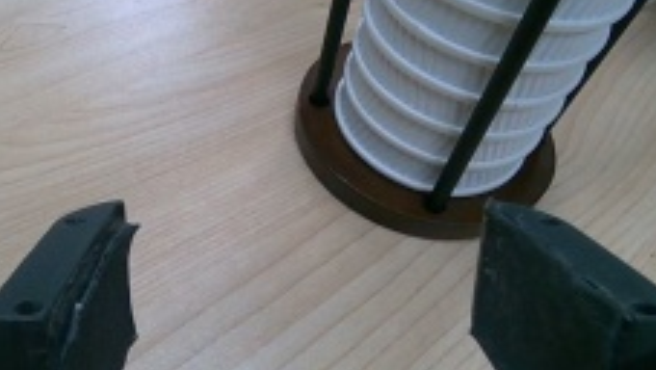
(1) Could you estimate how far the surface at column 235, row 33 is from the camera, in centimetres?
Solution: 29.6
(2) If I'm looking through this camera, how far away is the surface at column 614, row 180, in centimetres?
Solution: 28.6
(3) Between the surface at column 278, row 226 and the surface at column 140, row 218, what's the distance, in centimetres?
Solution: 5.0
